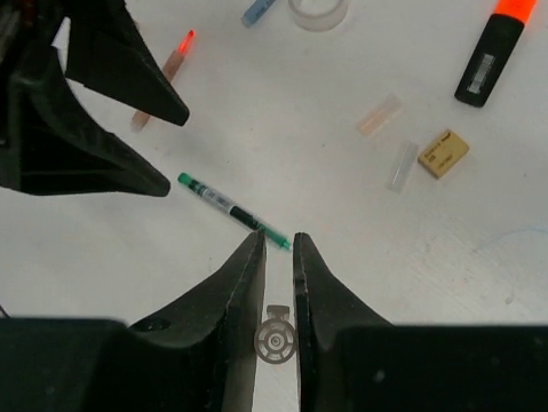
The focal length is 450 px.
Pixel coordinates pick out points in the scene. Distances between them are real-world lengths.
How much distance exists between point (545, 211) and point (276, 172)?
0.677 ft

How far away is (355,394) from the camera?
0.03 metres

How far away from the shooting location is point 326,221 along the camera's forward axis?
0.35 metres

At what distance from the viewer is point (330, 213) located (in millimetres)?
354

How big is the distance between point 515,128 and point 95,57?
296 millimetres

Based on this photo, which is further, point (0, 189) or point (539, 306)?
point (0, 189)

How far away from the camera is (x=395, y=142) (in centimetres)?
35.2

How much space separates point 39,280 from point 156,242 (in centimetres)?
11.7

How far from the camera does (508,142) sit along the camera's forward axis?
0.33m

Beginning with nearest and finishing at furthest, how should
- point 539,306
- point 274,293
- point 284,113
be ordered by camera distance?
point 539,306
point 274,293
point 284,113

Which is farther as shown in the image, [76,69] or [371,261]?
[371,261]

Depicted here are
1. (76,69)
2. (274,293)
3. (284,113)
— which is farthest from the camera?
(284,113)

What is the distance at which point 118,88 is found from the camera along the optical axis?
281 millimetres

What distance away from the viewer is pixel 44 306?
15.96 inches

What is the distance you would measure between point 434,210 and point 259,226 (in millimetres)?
137

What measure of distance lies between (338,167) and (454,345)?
0.33 m

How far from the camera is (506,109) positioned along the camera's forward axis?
334 mm

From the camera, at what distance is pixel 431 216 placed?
33.2 centimetres

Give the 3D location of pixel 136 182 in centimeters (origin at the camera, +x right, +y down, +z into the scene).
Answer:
(-7.8, -1.4, 26.0)

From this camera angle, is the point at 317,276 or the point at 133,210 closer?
the point at 317,276

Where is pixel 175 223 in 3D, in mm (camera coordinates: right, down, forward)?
(-84, 15, 389)

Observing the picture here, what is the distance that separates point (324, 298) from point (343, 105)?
0.30 m

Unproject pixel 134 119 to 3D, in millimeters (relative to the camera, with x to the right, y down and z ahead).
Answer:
(-128, -80, 416)
